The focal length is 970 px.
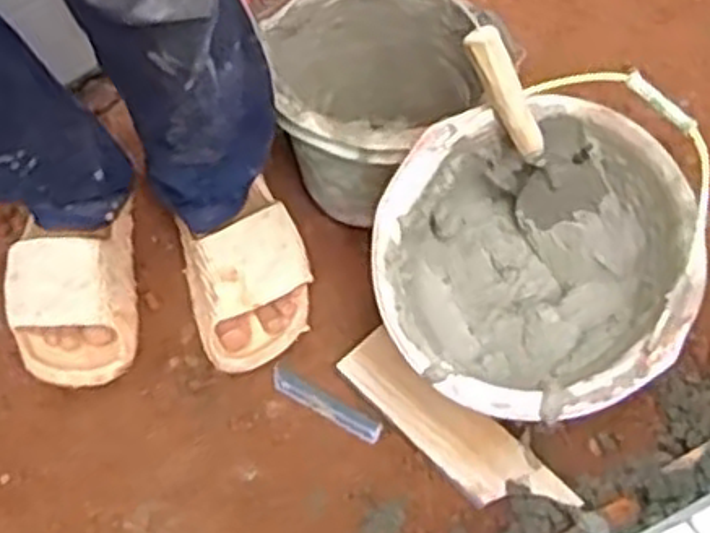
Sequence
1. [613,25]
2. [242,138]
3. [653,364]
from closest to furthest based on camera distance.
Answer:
[653,364] → [242,138] → [613,25]

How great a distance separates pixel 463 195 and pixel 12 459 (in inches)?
20.95

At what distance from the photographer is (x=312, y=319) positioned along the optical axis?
3.389 feet

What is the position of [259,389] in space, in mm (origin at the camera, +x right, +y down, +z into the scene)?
(-101, 128, 1009)

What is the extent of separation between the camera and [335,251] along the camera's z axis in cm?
106.5

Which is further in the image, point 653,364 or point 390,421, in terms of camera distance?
point 390,421

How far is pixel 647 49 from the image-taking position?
45.63 inches

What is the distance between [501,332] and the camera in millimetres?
953

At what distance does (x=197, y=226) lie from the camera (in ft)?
3.27

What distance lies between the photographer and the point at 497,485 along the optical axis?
953 mm

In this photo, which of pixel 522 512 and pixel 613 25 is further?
pixel 613 25

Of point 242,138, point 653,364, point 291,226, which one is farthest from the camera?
point 291,226

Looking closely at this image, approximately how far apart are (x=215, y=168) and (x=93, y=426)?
0.30 m

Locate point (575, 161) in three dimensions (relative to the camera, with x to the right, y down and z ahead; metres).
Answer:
(0.212, -0.101, 0.934)

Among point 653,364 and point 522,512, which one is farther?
point 522,512

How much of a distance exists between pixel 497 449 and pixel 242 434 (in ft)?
0.85

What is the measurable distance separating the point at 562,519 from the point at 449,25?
52.4 cm

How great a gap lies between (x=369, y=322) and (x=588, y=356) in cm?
23.6

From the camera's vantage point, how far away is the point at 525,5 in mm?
1182

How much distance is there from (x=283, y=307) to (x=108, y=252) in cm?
18.9

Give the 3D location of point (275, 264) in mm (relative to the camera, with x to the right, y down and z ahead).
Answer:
(-84, -3, 1009)

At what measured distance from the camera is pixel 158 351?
103.0 cm

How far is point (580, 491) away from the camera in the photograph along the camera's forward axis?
0.96 m
